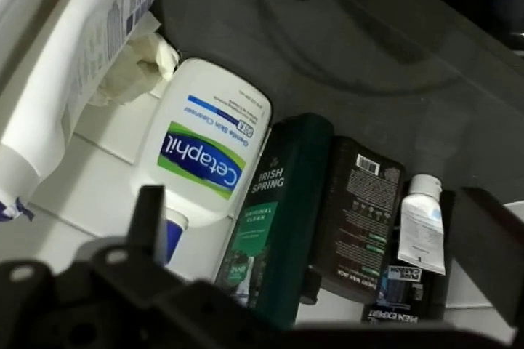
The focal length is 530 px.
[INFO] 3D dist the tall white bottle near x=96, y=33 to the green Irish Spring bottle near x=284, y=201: 21.4 centimetres
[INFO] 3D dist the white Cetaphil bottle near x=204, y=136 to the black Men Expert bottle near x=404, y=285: 22.5 centimetres
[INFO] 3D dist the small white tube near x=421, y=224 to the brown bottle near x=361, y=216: 6.2 centimetres
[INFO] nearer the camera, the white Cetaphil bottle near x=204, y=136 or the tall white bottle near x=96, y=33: The tall white bottle
